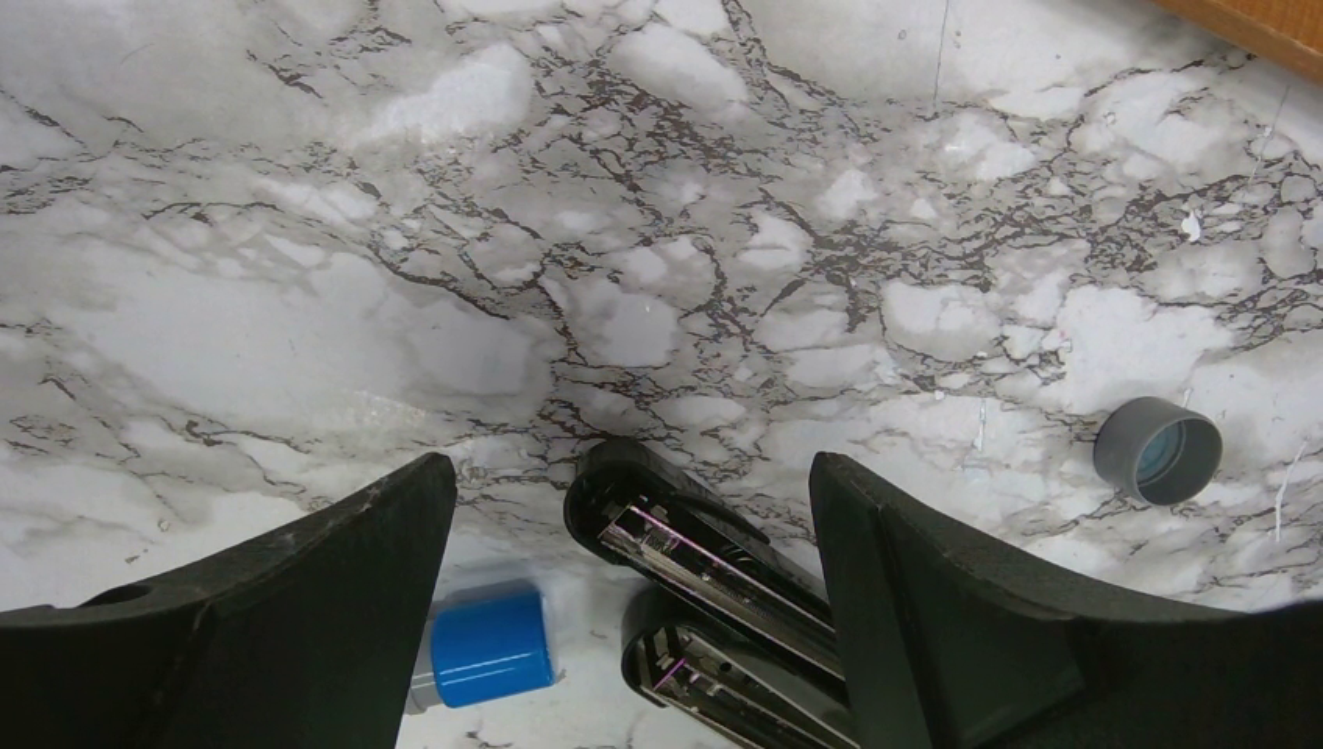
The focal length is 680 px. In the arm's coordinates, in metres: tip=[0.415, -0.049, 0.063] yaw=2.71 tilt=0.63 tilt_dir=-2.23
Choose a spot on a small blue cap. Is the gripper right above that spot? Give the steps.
Small blue cap: pixel (489, 632)
Going straight down, the gripper lands at: (614, 406)
Error right in the image ≈ -0.038 m
Error up in the image ≈ -0.059 m
Image right, in the arm's axes = (cos(yaw), sin(yaw)) = (cos(2.71), sin(2.71)) = (-0.908, 0.418)
Image up, in the arm's axes = (-sin(yaw), cos(yaw)) = (-0.418, -0.908)
Move = error right × image right + error up × image up = -0.038 × (-0.908, 0.418) + (-0.059) × (-0.418, -0.908) = (0.059, 0.038) m
New position = tip + move = (0.415, -0.049) + (0.059, 0.038) = (0.474, -0.011) m
Distance to move = √(0.059² + 0.038²) = 0.070 m
Lined up (within 0.02 m)? 0.070 ≥ 0.02, so no
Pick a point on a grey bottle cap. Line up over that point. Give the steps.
Grey bottle cap: pixel (1159, 443)
Going straight down, the gripper lands at: (614, 406)
Error right in the image ≈ 0.181 m
Error up in the image ≈ -0.021 m
Image right, in the arm's axes = (cos(yaw), sin(yaw)) = (cos(2.71), sin(2.71)) = (-0.908, 0.418)
Image up, in the arm's axes = (-sin(yaw), cos(yaw)) = (-0.418, -0.908)
Move = error right × image right + error up × image up = 0.181 × (-0.908, 0.418) + (-0.021) × (-0.418, -0.908) = (-0.156, 0.095) m
New position = tip + move = (0.415, -0.049) + (-0.156, 0.095) = (0.259, 0.046) m
Distance to move = √((-0.156)² + 0.095²) = 0.183 m
Lined up before moving (within 0.02 m)? 0.183 ≥ 0.02, so no
